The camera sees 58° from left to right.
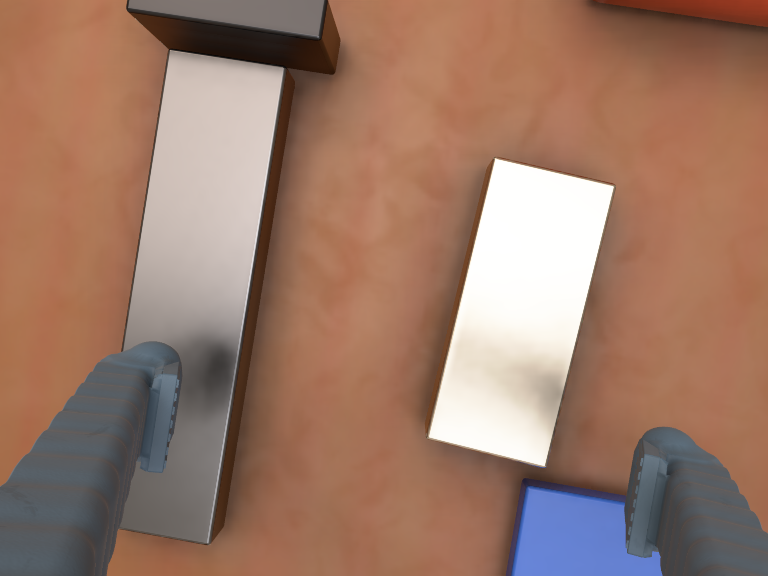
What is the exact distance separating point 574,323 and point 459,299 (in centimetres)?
5.5

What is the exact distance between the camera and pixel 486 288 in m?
0.328

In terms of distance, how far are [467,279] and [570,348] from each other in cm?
5.9

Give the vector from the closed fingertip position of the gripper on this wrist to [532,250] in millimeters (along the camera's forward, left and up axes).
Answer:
(30, -63, 82)

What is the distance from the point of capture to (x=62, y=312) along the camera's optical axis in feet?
1.207

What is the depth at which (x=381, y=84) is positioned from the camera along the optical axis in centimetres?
35.8

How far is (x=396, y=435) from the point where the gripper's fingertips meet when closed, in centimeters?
6.6

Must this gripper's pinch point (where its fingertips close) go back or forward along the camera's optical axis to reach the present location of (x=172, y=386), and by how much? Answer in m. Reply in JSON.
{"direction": "back", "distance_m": 0.039}

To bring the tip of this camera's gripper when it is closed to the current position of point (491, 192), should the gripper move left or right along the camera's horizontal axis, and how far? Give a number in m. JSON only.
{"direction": "right", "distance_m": 0.044}

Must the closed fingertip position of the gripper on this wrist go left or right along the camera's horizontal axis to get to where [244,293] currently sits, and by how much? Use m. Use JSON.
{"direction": "left", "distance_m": 0.076}

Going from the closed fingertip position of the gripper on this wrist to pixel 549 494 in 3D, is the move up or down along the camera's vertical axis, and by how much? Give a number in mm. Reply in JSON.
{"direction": "down", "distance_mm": 38}

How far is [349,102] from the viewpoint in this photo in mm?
359

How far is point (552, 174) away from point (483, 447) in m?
0.134

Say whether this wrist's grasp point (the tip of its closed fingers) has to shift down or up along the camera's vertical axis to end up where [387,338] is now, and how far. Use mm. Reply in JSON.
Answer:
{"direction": "up", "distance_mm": 38}

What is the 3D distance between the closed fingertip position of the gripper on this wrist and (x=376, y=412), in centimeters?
6.6

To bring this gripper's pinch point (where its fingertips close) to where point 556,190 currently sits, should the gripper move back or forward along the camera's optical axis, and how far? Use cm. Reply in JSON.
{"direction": "forward", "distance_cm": 2.9}

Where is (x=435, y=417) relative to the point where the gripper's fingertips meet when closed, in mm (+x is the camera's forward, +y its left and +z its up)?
(34, -17, 2)

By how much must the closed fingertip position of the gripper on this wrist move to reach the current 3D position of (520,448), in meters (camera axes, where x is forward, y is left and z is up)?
(0.032, -0.058, -0.012)

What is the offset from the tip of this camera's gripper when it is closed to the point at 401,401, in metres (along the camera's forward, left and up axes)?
(0.064, -0.002, 0.005)

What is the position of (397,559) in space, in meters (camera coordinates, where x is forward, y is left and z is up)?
(0.362, -0.007, -0.143)
